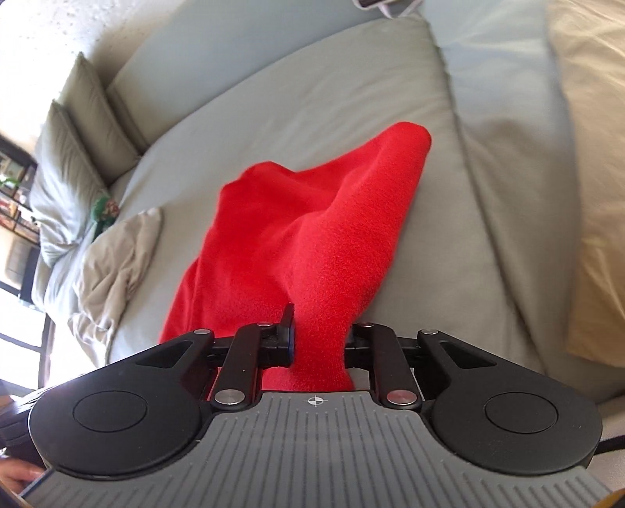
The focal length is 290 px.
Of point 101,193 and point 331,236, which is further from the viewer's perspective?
point 101,193

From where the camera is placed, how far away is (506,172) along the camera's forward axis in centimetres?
17.5

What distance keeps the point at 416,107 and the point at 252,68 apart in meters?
0.430

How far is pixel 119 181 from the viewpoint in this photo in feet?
2.531

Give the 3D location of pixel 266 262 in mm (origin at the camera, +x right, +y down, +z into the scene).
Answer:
(-37, 10, 196)

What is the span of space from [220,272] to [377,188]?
125 mm

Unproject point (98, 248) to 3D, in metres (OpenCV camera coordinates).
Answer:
(-0.361, 0.002, 0.375)

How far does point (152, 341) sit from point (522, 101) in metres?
0.440

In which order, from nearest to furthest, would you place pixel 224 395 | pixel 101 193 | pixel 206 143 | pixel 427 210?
pixel 224 395, pixel 427 210, pixel 206 143, pixel 101 193

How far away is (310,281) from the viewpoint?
0.126 metres

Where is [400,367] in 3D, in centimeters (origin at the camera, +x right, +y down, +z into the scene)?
(2.1, 3.2, 7.0)

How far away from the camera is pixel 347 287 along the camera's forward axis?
0.397 ft

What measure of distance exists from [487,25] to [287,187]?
267mm

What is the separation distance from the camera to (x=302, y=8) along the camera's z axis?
412 millimetres

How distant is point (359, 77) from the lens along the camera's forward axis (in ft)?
1.093

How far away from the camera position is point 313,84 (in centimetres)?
38.1

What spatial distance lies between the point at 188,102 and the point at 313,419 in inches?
31.00

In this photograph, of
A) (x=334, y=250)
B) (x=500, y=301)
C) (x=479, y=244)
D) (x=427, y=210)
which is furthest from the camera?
(x=427, y=210)

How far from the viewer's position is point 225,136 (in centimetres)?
44.5

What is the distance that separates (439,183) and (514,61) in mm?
135

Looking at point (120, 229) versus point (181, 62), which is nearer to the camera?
point (120, 229)

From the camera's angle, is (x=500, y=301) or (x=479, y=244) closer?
(x=500, y=301)

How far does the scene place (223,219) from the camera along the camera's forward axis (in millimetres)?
227
